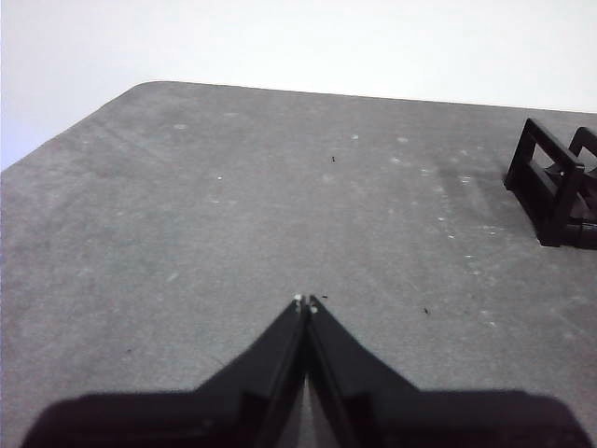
From where this photo was taken, how far away is the spot at pixel (182, 189)? Report lengths in centimeters. Roughly is fine. Tell me briefly.
Answer: 43 cm, roughly.
What is the distance between the camera and the spot at pixel (120, 217)? Report lengths in centimeters. Roughly is fine. Tell me briefly.
Answer: Roughly 38 cm.
Of the spot at pixel (310, 142) and the spot at pixel (432, 231), which has the smaller depth? Answer in a sentence.
Answer: I'd say the spot at pixel (432, 231).
Checking: how far is the spot at pixel (432, 231) from the spot at pixel (253, 231)? Report lengths in centimeters. Roughly is fine. Tell me briefly.
Answer: Roughly 16 cm in a straight line.
Is the spot at pixel (253, 231) less than 24 cm away from where the picture was taken?
Answer: No
